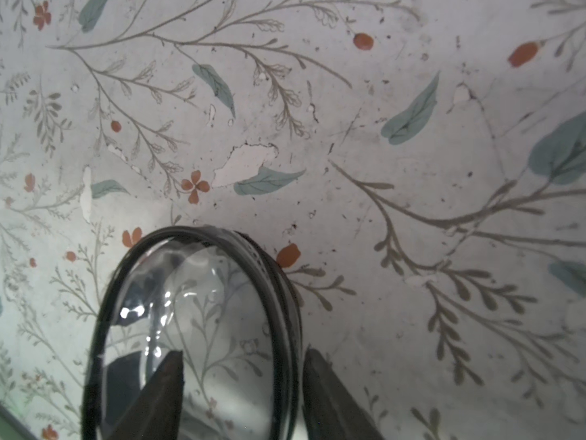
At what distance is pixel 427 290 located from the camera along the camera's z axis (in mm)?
102

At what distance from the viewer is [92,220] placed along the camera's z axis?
5.44 inches

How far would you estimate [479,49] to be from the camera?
0.10 meters

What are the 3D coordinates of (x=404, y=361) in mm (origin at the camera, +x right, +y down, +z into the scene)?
(37, 46, 103)

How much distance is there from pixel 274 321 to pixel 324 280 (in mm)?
27

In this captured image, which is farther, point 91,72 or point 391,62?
point 91,72

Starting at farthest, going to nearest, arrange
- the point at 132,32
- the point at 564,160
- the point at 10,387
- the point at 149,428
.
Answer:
the point at 10,387
the point at 132,32
the point at 564,160
the point at 149,428

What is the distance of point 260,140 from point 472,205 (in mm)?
79

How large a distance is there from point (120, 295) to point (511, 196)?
155 mm

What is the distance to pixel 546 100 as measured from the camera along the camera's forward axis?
96 mm

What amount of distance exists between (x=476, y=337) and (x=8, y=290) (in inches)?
10.12

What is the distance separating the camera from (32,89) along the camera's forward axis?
0.15 metres

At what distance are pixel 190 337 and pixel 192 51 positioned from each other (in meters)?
0.13

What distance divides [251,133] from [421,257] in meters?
0.08

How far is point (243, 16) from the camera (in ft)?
0.39

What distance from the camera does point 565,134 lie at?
9.5 centimetres

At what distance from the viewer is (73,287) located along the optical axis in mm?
142

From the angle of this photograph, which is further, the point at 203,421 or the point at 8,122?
the point at 8,122

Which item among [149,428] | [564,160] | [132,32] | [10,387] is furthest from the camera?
[10,387]

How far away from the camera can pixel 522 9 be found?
9.7 cm

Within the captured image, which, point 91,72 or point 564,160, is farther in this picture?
point 91,72

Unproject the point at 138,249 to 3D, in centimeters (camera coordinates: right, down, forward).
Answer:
(-7.0, 1.3, 11.2)

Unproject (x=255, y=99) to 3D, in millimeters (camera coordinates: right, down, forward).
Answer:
(-17, -50, 117)
